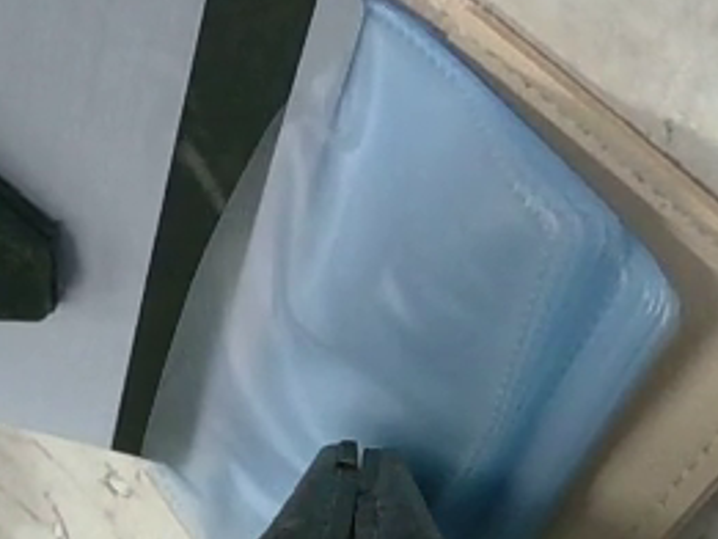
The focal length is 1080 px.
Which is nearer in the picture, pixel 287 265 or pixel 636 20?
pixel 636 20

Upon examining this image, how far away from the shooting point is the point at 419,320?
5.37 inches

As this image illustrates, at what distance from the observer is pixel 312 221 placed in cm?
14.5

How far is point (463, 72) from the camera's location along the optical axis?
0.428ft

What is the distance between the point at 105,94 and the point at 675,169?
72 millimetres

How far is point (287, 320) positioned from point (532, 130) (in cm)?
4.6

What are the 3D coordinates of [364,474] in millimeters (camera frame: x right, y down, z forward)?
(1, 25, 131)

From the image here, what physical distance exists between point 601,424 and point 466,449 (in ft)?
0.065

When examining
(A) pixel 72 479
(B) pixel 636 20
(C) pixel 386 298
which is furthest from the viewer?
(A) pixel 72 479

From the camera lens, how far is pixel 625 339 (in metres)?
0.117

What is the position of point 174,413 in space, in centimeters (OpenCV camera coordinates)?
(-2.9, 2.3, 17.1)

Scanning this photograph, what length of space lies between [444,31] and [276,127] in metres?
0.026

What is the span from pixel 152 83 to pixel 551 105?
0.168 ft

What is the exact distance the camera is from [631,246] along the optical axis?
11.7 centimetres

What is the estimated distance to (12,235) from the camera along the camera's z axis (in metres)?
0.146

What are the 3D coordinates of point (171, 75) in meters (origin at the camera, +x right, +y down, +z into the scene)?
(-0.024, -0.025, 0.141)

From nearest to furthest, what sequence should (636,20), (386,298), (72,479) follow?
(636,20)
(386,298)
(72,479)

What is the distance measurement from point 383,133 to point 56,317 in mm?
59

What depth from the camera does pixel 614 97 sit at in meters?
0.122

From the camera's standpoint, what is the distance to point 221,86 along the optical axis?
0.466 feet

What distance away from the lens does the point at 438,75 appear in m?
0.132

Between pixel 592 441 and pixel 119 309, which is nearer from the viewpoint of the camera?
pixel 592 441
